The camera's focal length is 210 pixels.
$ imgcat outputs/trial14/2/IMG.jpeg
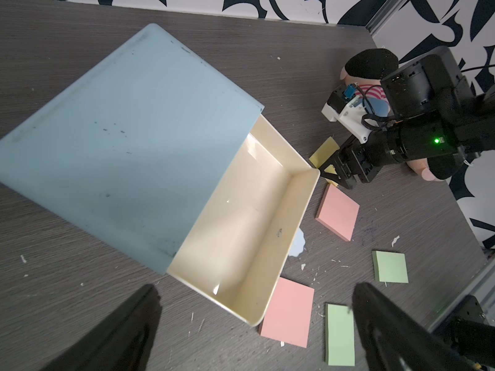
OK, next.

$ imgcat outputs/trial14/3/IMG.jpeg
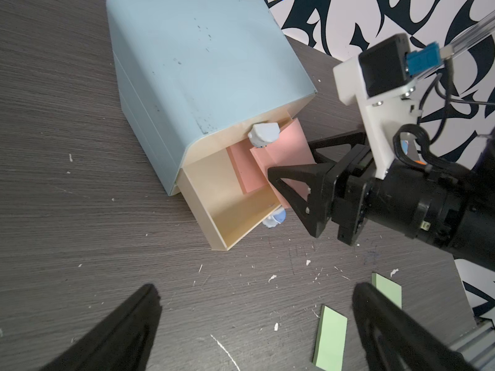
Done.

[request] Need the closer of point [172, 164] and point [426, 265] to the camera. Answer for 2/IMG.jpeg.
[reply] point [172, 164]
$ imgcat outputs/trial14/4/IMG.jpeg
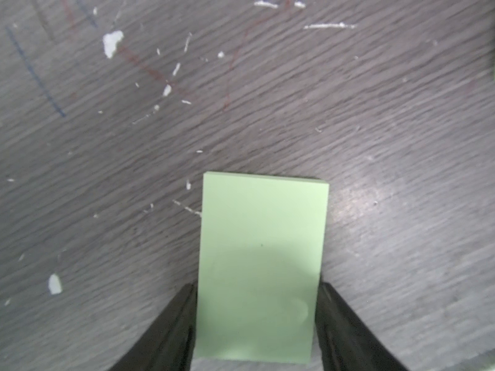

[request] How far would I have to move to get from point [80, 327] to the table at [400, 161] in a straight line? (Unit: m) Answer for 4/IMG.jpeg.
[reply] 0.164
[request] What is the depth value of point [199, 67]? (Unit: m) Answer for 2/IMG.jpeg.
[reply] 0.194
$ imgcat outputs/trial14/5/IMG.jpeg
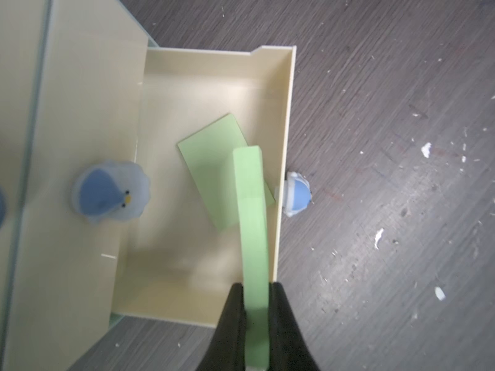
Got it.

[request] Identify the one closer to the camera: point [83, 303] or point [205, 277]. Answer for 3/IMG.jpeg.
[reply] point [83, 303]
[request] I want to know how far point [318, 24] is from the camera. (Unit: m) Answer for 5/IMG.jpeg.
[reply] 0.169
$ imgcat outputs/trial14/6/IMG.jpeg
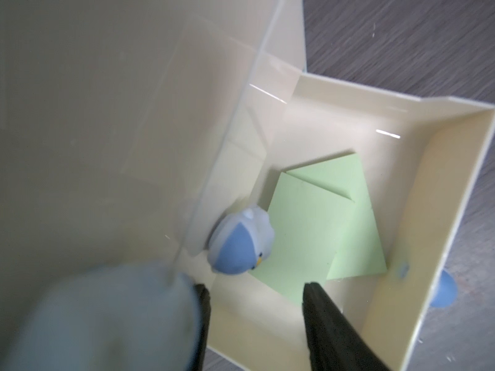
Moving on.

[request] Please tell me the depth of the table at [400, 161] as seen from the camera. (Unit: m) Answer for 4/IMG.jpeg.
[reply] 0.089
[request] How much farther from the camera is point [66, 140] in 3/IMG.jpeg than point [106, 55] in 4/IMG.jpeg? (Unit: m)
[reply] 0.175
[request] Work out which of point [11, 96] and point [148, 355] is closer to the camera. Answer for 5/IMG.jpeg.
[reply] point [11, 96]
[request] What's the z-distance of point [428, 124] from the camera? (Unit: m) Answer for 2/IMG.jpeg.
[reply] 0.251
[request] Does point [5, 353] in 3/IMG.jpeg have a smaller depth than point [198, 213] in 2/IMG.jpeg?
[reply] No.
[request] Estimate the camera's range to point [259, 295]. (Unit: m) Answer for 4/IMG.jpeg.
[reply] 0.088
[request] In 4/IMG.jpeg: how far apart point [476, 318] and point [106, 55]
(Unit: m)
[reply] 0.201
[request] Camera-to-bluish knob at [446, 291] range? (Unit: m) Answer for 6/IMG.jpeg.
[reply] 0.108
